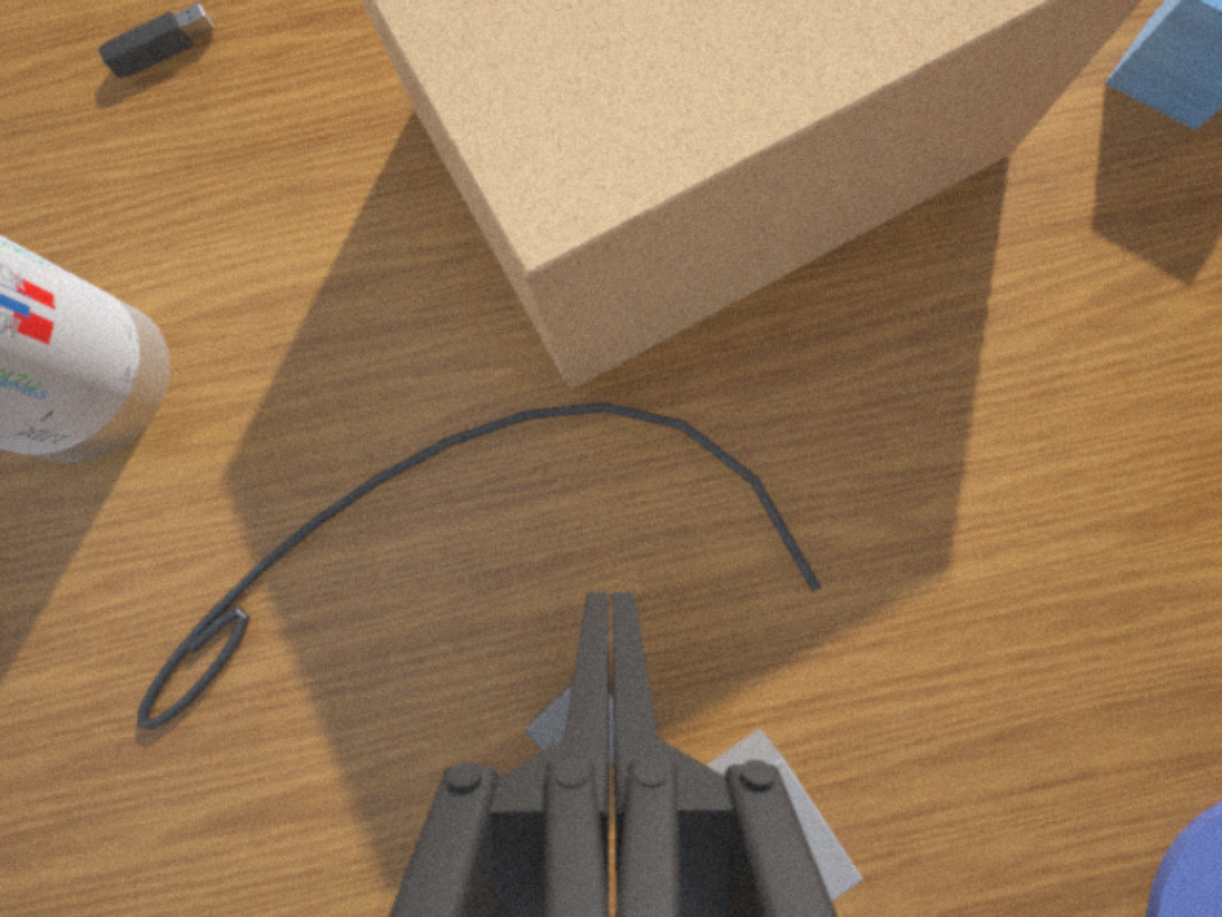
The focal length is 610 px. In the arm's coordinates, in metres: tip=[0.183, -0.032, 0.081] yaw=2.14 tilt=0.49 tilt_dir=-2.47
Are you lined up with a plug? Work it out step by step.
Plug: pixel (155, 41)
Going straight down, the gripper lands at: (621, 617)
Gap right in the picture ≈ -0.196 m
Gap up in the picture ≈ 0.242 m
Picture right, in the arm's axes = (cos(yaw), sin(yaw)) = (cos(2.14), sin(2.14)) = (-0.539, 0.842)
Picture up, in the arm's axes = (-sin(yaw), cos(yaw)) = (-0.842, -0.539)
Move = gap right × picture right + gap up × picture up = -0.196 × (-0.539, 0.842) + 0.242 × (-0.842, -0.539) = (-0.098, -0.295) m
Target = tip + move = (0.183, -0.032) + (-0.098, -0.295) = (0.085, -0.327) m
Distance to move = √((-0.098)² + (-0.295)²) = 0.311 m
Lined up (within 0.02 m)? 0.311 ≥ 0.02, so no
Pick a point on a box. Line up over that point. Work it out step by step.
Box: pixel (713, 136)
Going straight down, the gripper lands at: (621, 617)
Gap right in the picture ≈ 0.027 m
Gap up in the picture ≈ 0.118 m
Picture right, in the arm's axes = (cos(yaw), sin(yaw)) = (cos(2.14), sin(2.14)) = (-0.539, 0.842)
Picture up, in the arm's axes = (-sin(yaw), cos(yaw)) = (-0.842, -0.539)
Move = gap right × picture right + gap up × picture up = 0.027 × (-0.539, 0.842) + 0.118 × (-0.842, -0.539) = (-0.114, -0.041) m
Target = tip + move = (0.183, -0.032) + (-0.114, -0.041) = (0.069, -0.073) m
Distance to move = √((-0.114)² + (-0.041)²) = 0.121 m
Lined up already (within 0.02 m)? 0.121 ≥ 0.02, so no
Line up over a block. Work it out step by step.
Block: pixel (1177, 62)
Going straight down, the gripper lands at: (621, 617)
Gap right in the picture ≈ 0.207 m
Gap up in the picture ≈ 0.195 m
Picture right, in the arm's axes = (cos(yaw), sin(yaw)) = (cos(2.14), sin(2.14)) = (-0.539, 0.842)
Picture up, in the arm's axes = (-sin(yaw), cos(yaw)) = (-0.842, -0.539)
Move = gap right × picture right + gap up × picture up = 0.207 × (-0.539, 0.842) + 0.195 × (-0.842, -0.539) = (-0.276, 0.069) m
Target = tip + move = (0.183, -0.032) + (-0.276, 0.069) = (-0.093, 0.037) m
Distance to move = √((-0.276)² + 0.069²) = 0.284 m
Lined up already (within 0.02 m)? 0.284 ≥ 0.02, so no
